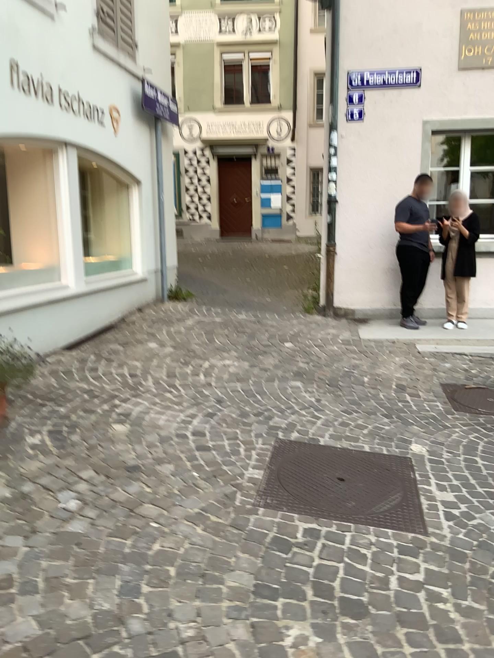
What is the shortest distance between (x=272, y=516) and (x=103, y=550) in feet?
2.57

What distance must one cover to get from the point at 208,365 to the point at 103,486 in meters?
2.08

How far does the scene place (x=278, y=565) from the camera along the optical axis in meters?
2.27

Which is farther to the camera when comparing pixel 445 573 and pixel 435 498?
pixel 435 498

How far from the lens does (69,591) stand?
6.64ft

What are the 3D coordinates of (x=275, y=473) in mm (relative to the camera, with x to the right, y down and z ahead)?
(149, 798, 3008)

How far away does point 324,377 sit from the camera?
15.0 ft

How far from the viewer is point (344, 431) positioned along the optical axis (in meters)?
3.60

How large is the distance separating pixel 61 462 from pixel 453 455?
7.49ft

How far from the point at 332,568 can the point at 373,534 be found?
320 millimetres

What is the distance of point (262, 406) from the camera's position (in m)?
3.91

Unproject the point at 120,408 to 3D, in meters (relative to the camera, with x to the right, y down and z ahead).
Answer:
(-0.86, 0.55, 3.72)

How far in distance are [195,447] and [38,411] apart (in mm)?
1123

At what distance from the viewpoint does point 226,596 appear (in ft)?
6.78

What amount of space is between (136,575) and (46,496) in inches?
29.4

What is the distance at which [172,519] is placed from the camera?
251cm

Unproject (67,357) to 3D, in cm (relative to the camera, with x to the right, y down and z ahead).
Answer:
(-157, 26, 477)

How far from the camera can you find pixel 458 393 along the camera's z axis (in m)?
4.43

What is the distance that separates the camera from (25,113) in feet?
14.8
